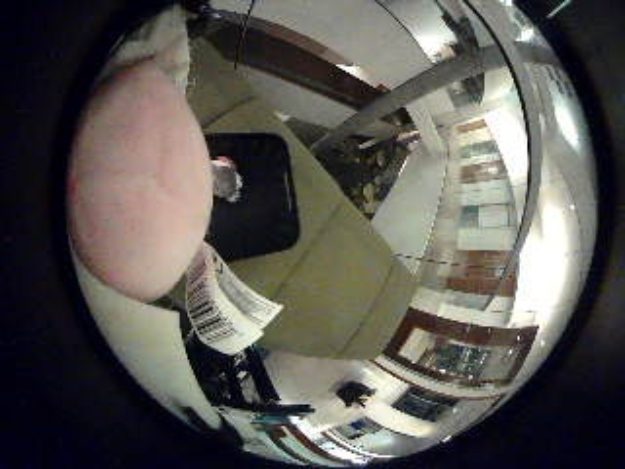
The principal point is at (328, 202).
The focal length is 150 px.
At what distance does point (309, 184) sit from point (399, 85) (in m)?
4.787

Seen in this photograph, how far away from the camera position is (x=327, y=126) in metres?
5.320

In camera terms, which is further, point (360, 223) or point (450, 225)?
point (450, 225)

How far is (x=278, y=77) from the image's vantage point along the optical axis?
3.023m

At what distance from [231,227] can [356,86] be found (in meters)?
5.378

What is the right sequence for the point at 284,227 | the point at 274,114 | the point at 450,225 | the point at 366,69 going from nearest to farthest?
the point at 284,227
the point at 274,114
the point at 450,225
the point at 366,69

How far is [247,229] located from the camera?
402mm

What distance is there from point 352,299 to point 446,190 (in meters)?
3.536

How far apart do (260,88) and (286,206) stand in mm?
4522

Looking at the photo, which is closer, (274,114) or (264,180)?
(264,180)

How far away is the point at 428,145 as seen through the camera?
4.203 meters

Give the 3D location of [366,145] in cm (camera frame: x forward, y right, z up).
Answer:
(618.0, 154.8, 243.5)

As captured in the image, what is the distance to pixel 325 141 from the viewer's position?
5.544 metres

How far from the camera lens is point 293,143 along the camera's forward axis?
20.57 inches

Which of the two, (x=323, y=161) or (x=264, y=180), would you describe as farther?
(x=323, y=161)

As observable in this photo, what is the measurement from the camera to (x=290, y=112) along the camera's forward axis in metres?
4.218

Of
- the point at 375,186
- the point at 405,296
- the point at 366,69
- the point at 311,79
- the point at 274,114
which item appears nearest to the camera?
the point at 274,114

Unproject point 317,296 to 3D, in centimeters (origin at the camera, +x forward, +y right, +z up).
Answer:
(53.0, -5.7, -39.0)

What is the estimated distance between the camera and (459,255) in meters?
1.765

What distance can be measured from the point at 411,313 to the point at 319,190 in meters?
2.264

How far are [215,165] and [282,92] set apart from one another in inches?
179.93

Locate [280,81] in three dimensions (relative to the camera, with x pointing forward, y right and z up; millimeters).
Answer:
(3125, -1384, 3229)

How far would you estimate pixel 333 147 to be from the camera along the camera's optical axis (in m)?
5.346
